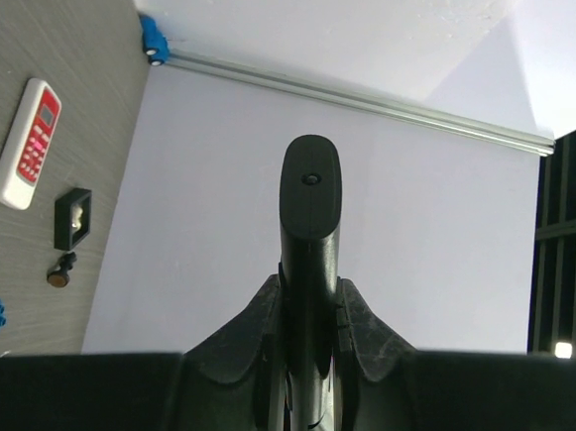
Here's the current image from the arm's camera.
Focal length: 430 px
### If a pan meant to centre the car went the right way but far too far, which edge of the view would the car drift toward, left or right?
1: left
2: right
2

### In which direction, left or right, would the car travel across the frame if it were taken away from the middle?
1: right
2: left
2

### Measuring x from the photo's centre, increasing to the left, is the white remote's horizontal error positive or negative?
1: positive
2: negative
1

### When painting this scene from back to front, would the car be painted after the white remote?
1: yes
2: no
2

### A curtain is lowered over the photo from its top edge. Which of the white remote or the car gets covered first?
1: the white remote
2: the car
2

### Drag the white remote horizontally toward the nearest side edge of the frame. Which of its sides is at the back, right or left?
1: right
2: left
1

